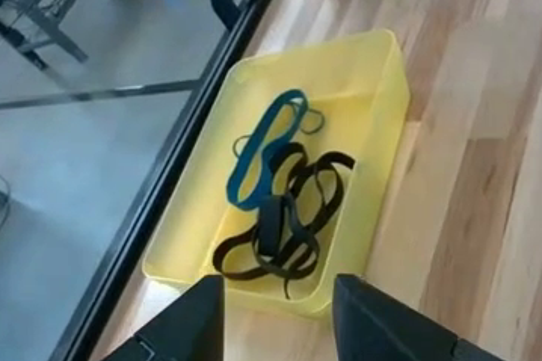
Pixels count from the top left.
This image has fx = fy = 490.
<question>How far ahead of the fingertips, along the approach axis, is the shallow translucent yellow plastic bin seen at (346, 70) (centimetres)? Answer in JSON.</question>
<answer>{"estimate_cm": 40.1}</answer>
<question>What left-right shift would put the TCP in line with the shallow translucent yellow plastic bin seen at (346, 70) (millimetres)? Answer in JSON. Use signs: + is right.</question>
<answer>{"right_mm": 89}</answer>
